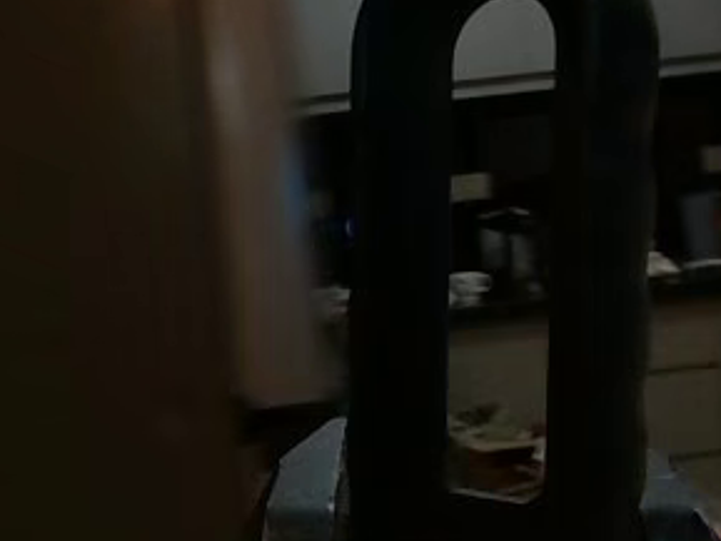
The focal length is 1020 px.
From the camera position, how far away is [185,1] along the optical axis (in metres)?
0.592

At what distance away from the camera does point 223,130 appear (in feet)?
1.946

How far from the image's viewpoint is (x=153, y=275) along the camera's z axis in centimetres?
59.8

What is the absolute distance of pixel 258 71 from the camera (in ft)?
1.938

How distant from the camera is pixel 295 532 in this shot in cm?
7.6

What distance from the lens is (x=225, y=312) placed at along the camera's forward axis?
0.594 m

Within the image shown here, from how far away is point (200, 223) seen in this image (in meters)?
0.595

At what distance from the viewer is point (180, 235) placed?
0.596 metres

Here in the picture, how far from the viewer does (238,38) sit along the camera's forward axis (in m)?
0.590
